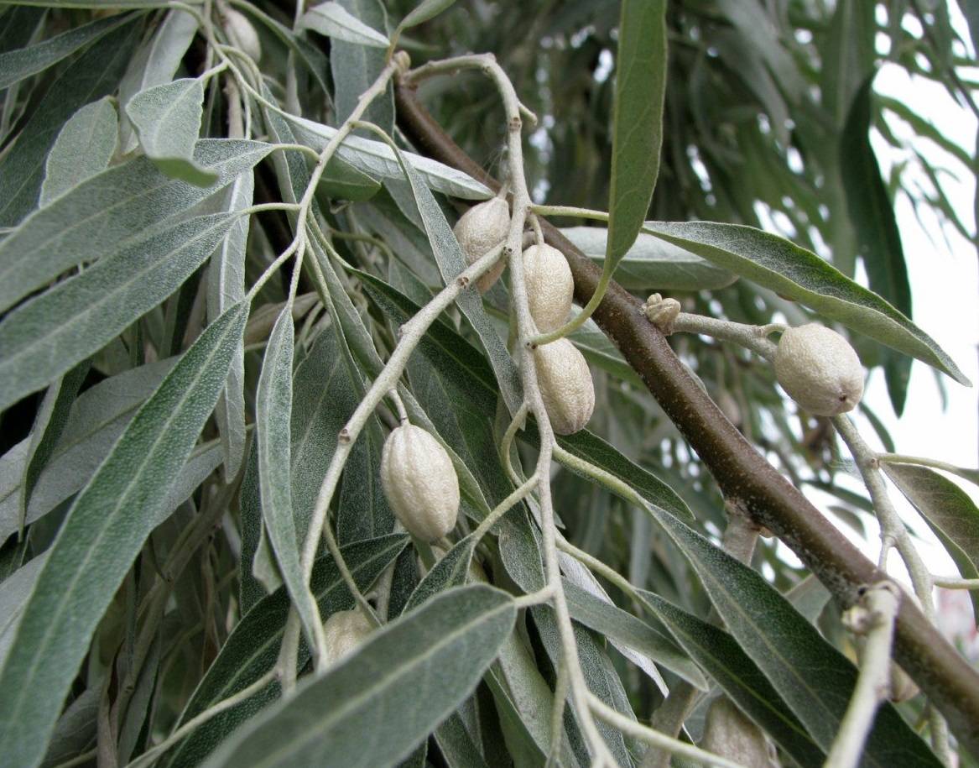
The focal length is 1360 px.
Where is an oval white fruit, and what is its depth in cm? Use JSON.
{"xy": [420, 482], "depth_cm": 18.9}
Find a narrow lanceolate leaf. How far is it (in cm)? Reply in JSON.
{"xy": [279, 462], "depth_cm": 18.0}
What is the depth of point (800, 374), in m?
0.20
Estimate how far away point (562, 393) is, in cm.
20.4
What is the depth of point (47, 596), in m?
0.17
